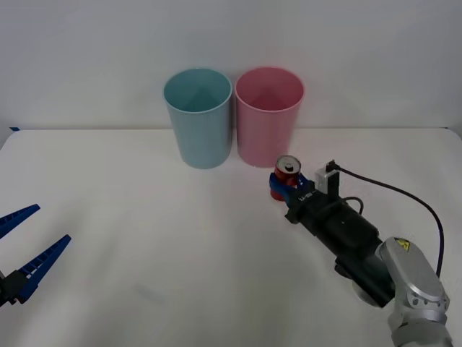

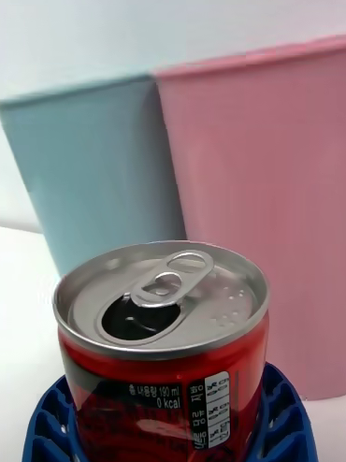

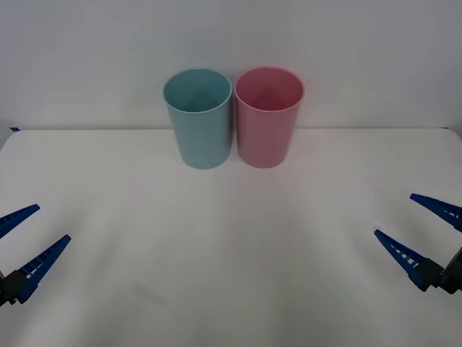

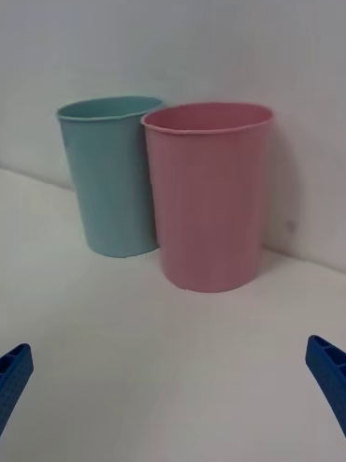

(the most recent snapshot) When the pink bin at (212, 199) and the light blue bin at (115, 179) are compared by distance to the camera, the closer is the pink bin.
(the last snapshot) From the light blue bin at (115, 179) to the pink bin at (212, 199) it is 6 in.
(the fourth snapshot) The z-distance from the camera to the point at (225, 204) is 17 in.
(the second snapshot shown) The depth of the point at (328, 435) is 9 in.
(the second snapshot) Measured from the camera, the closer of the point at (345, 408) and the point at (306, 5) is the point at (345, 408).
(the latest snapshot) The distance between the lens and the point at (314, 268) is 21 in.
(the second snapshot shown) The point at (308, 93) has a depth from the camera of 7 in.
